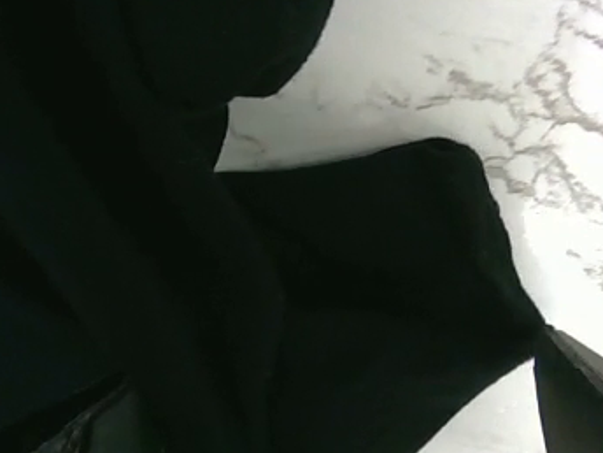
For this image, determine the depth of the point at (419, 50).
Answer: About 14.1 centimeters
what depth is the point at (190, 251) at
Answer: About 14.0 centimeters
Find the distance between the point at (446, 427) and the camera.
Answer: About 17.6 centimeters
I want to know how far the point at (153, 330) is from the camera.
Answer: About 13.5 centimeters
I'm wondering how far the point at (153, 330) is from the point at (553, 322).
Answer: About 9.4 centimeters
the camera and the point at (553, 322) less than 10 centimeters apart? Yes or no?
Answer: No
